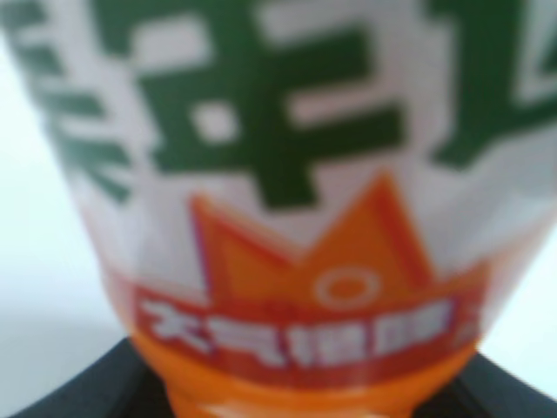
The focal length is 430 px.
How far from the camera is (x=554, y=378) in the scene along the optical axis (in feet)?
0.579

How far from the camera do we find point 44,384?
16.7cm

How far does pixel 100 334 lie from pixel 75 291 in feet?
0.082

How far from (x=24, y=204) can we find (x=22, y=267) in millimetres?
44

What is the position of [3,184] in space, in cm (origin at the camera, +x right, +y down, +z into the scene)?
(-15.3, -0.6, 24.0)

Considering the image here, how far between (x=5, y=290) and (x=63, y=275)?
2.4 centimetres

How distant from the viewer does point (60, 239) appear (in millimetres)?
216

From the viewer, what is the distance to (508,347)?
18.7cm

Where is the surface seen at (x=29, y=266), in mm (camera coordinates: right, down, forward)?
(-117, 34, 204)

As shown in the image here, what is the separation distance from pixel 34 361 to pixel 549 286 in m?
0.227

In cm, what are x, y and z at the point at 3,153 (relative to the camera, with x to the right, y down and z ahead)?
(-16.4, -2.4, 25.8)

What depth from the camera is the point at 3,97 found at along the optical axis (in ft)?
0.943

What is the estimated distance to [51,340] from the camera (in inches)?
7.14

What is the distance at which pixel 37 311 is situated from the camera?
0.188 metres

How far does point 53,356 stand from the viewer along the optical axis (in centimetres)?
17.7

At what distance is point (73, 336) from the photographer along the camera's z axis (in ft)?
0.598

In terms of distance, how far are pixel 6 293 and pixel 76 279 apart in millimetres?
30

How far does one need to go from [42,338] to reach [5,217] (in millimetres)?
77
